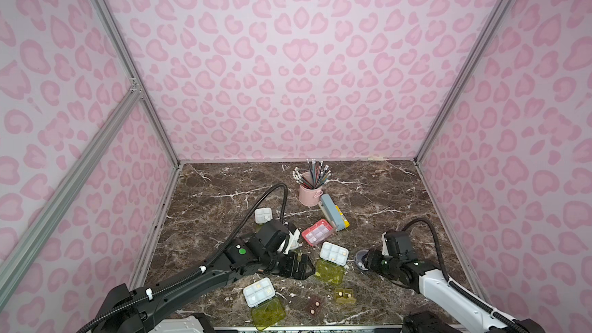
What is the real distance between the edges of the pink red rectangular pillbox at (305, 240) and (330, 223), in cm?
12.1
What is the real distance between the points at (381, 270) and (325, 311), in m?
0.219
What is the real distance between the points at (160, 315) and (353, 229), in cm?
74.2
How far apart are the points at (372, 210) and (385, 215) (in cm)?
5.5
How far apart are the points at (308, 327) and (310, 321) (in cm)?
1.9
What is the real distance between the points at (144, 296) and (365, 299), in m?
0.673
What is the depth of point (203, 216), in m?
1.044
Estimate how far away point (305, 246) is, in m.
0.952
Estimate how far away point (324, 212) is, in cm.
103.3
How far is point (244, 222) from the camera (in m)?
0.594
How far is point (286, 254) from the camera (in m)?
0.688
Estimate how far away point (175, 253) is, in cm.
94.2
